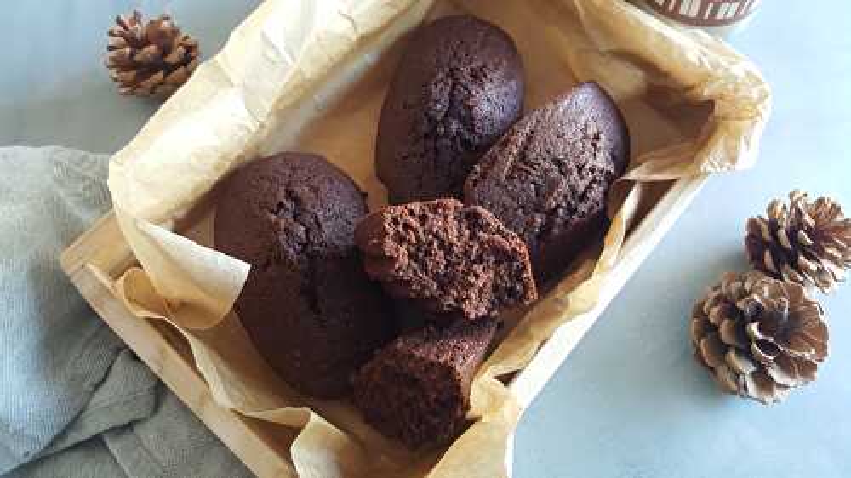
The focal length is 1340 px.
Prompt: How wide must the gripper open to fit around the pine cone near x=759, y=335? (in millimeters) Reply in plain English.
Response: From the image, the width of the pine cone near x=759, y=335 is estimated at 51 mm.

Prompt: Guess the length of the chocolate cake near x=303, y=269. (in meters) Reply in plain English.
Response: The object referred to as the chocolate cake near x=303, y=269 is roughly 0.091 m long.

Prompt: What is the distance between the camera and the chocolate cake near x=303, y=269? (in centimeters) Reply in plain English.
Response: Along the camera's viewing axis, the chocolate cake near x=303, y=269 is 48.4 cm out.

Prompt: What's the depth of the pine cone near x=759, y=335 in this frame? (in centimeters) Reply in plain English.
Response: The pine cone near x=759, y=335 has a depth from the camera of 49.9 cm.

